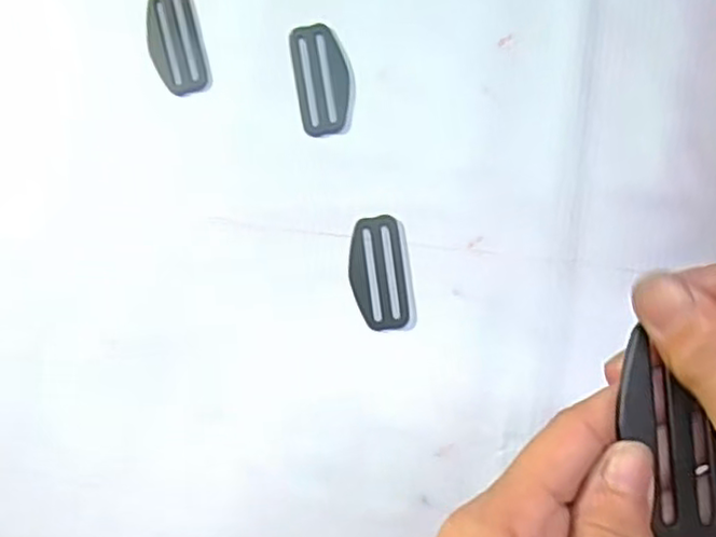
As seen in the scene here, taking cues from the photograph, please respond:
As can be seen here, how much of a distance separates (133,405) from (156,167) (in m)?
0.134

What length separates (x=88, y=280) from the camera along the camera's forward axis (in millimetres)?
412

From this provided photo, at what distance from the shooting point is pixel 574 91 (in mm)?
381

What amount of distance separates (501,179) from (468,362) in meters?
0.098

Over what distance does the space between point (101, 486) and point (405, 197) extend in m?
0.234

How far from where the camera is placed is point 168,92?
1.373ft

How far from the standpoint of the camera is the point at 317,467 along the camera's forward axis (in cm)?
38.5

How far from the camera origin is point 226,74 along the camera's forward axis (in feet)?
1.348

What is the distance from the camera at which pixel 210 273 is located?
40.6 centimetres

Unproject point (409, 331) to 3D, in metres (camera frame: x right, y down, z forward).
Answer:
(0.027, 0.033, 0.387)

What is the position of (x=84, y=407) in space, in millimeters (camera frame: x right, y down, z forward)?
(-154, 78, 413)

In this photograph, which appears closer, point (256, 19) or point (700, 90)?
point (700, 90)

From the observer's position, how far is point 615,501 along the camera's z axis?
18.3 cm

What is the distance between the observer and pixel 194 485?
401 mm

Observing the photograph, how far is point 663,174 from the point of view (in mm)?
373

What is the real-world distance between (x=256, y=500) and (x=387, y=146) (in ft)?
0.667

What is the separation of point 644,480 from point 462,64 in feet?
0.859

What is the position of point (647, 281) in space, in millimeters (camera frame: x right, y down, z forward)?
(77, 4, 195)

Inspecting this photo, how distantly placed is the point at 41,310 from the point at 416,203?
0.719 ft
